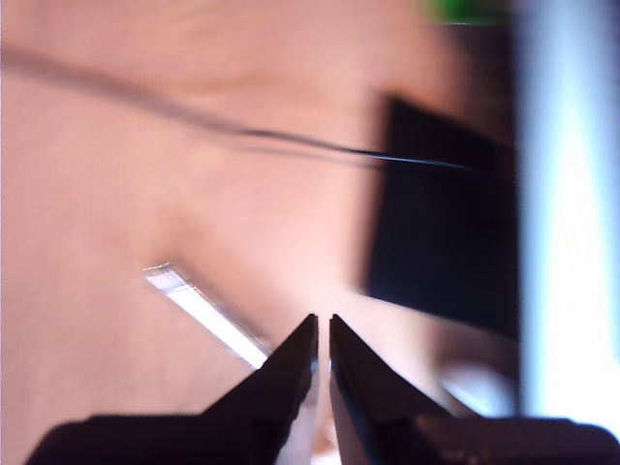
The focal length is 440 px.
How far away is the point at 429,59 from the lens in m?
0.450

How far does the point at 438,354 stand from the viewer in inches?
15.14

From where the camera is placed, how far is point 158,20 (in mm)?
306

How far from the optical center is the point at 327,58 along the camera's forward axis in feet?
1.243

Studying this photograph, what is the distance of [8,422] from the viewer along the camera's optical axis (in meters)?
0.227

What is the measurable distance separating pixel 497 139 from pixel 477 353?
0.754 feet

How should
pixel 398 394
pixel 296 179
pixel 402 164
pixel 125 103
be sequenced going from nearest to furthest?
pixel 398 394 → pixel 125 103 → pixel 296 179 → pixel 402 164

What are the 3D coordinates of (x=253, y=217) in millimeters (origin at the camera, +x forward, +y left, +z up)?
(316, 45, 11)

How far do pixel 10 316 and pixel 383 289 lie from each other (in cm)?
25.4

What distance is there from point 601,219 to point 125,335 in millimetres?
276

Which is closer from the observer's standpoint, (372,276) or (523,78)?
(523,78)

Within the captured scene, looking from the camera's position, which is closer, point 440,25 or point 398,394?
point 398,394

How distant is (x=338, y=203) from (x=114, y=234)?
168mm

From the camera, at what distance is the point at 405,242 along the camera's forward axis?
0.382m

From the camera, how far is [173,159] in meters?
0.293

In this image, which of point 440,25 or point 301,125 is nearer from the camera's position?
point 301,125

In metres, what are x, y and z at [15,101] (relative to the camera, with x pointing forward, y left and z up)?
(0.253, 0.172, 0.075)

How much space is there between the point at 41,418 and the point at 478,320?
345 mm

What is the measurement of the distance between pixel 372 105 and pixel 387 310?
0.182 m

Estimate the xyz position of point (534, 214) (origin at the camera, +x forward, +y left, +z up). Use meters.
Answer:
(0.273, -0.135, 0.011)

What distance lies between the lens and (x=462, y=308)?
1.322 ft

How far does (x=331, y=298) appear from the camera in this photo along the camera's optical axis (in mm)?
339

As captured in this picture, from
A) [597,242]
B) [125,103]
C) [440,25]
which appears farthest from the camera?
[440,25]
